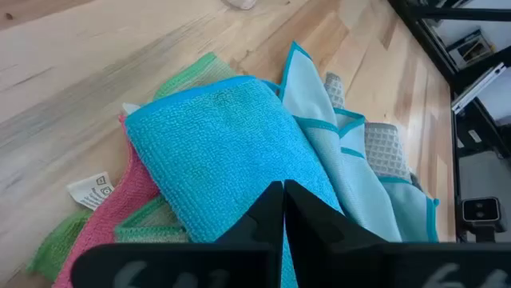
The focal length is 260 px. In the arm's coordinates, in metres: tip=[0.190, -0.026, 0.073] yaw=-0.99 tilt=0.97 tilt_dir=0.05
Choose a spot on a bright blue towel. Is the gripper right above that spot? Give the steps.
Bright blue towel: at (231, 152)
Where the gripper would land: (239, 206)
Error right in the image ≈ -0.005 m
Error up in the image ≈ 0.029 m
Image right, in the arm's axes = (cos(yaw), sin(yaw)) = (cos(-0.99), sin(-0.99)) = (0.549, -0.836)
Image up, in the arm's axes = (-sin(yaw), cos(yaw)) = (0.836, 0.549)
Move = error right × image right + error up × image up = -0.005 × (0.549, -0.836) + 0.029 × (0.836, 0.549) = (0.021, 0.020) m
Target = tip + move = (0.190, -0.026) + (0.021, 0.020) = (0.211, -0.006) m
Length of the move = √(0.021² + 0.020²) = 0.029 m
Lined up (within 0.02 m)? 0.029 ≥ 0.02, so no
